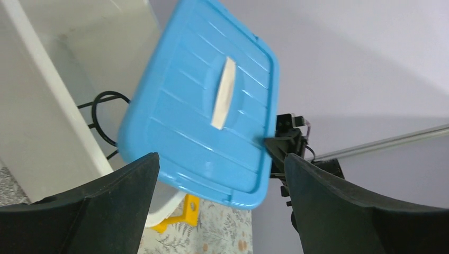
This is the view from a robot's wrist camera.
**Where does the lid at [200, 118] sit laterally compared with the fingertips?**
32 mm to the left, more or less.

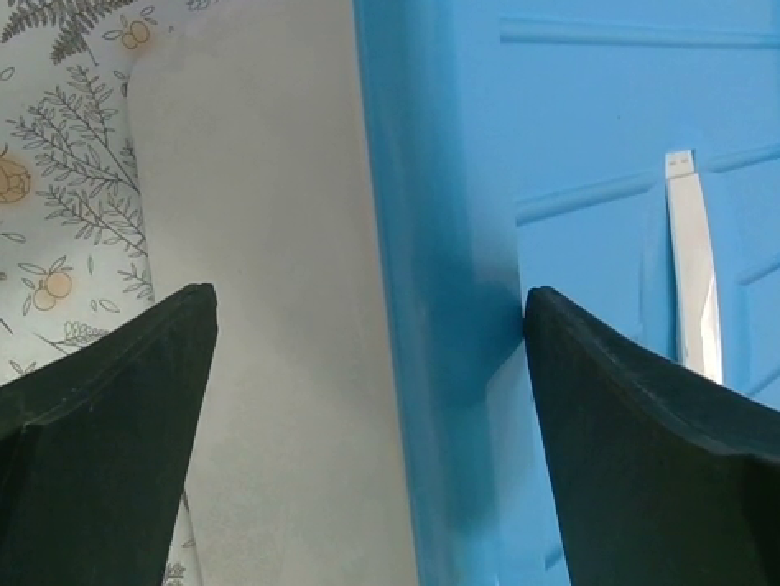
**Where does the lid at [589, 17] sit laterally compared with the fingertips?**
56 mm to the right, more or less.

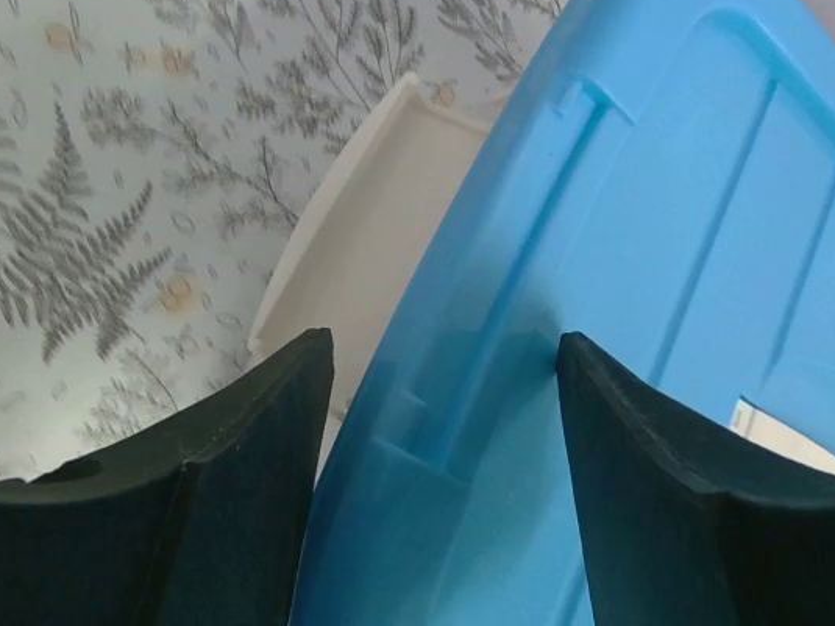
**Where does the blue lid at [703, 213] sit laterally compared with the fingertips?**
66 mm to the right, more or less.

